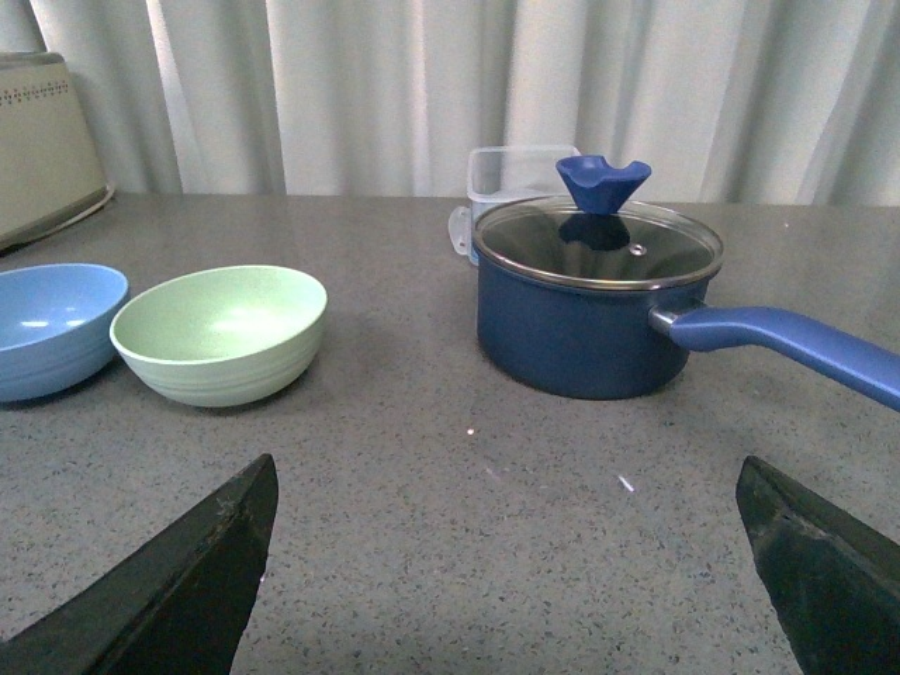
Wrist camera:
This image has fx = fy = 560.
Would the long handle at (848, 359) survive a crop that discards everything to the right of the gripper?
No.
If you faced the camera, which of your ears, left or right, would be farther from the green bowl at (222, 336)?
Left.
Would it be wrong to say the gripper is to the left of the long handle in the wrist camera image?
No.
